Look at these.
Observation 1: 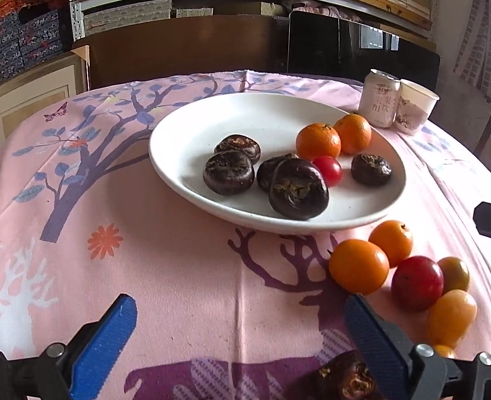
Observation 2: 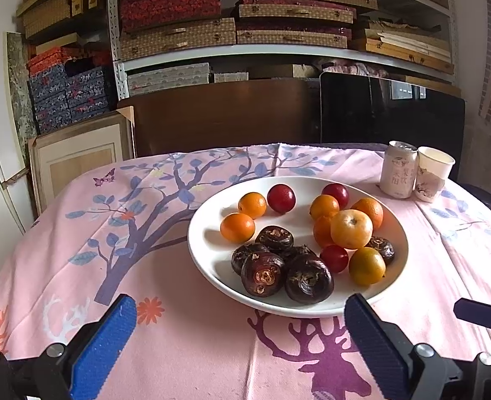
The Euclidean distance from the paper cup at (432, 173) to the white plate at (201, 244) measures 38.6 cm.
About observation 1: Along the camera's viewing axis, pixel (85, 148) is 28.6 cm out.
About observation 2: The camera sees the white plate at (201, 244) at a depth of 27.8 cm.
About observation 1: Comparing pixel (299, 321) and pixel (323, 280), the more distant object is pixel (323, 280).
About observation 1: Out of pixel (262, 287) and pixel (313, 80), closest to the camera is pixel (262, 287).
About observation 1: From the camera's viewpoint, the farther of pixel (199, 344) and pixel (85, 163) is pixel (85, 163).
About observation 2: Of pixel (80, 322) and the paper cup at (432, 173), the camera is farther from the paper cup at (432, 173).
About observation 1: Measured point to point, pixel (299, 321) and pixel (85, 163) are 27.7 cm apart.
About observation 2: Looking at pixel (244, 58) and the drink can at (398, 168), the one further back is pixel (244, 58).
